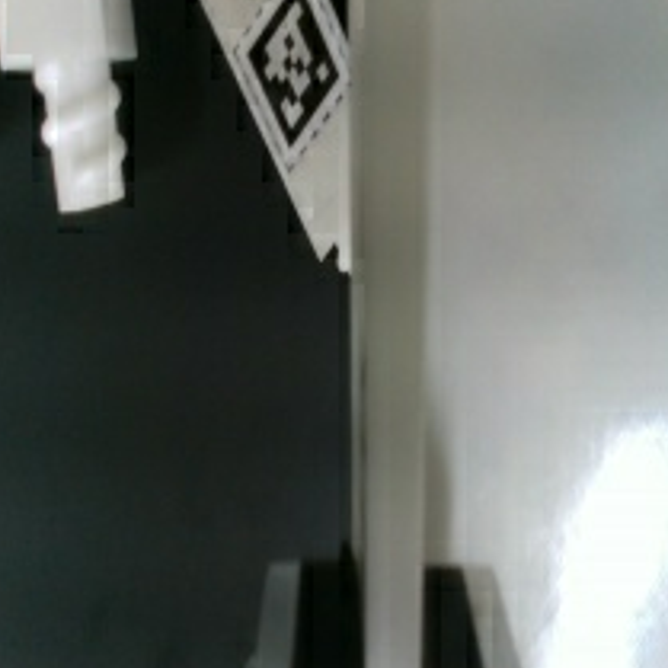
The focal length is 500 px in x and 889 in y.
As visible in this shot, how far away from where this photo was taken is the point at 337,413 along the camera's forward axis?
201mm

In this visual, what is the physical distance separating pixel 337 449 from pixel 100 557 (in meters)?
0.097

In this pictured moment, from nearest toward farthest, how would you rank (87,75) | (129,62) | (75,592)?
1. (87,75)
2. (129,62)
3. (75,592)

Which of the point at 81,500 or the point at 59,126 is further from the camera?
the point at 81,500

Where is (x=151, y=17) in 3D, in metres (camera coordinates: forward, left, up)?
(0.179, 0.064, 0.063)

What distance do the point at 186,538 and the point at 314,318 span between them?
0.072 meters

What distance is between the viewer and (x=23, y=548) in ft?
0.661

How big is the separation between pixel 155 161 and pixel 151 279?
0.025 meters

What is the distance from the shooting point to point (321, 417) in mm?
201

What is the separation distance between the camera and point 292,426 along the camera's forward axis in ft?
0.660

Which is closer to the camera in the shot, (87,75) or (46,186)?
(87,75)

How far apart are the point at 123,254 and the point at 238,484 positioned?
66 millimetres

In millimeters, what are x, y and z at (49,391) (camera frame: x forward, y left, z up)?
(194, 108, -12)

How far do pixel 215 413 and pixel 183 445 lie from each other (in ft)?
0.048

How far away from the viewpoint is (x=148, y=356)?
7.66 inches

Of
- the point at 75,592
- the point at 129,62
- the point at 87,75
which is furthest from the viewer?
the point at 75,592

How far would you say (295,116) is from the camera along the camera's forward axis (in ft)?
0.514

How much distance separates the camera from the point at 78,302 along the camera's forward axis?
0.190 metres

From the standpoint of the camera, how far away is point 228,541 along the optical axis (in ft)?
0.677

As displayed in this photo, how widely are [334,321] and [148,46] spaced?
0.284 ft

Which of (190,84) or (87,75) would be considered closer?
(87,75)

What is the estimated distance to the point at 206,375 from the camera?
19.7 centimetres

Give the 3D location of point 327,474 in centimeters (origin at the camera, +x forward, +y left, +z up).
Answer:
(20.5, 0.3, -3.2)
